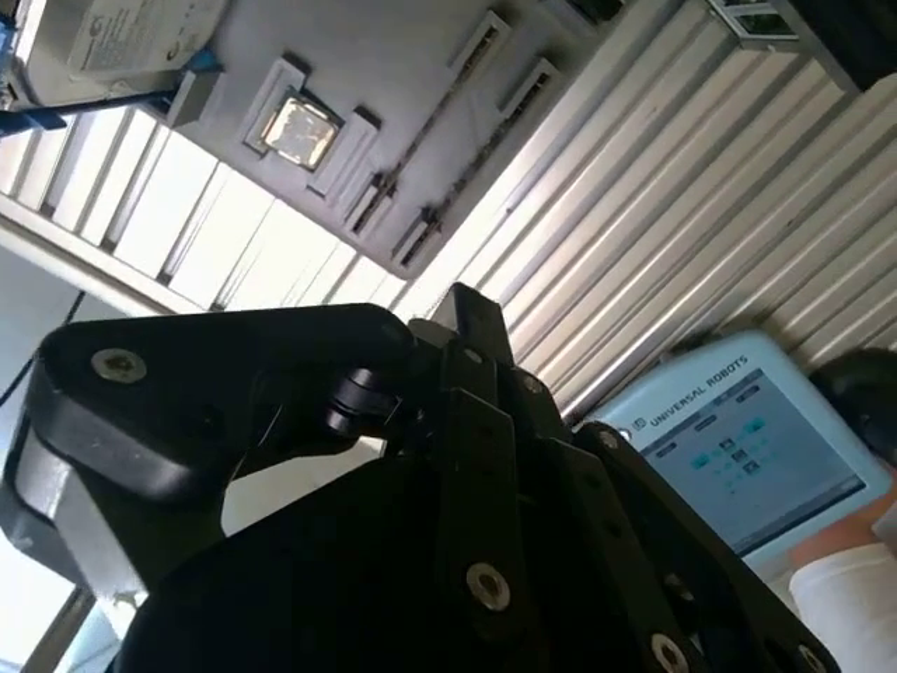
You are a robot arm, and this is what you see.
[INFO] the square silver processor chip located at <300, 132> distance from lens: 31.7 cm
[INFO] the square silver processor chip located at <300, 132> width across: 3.4 cm
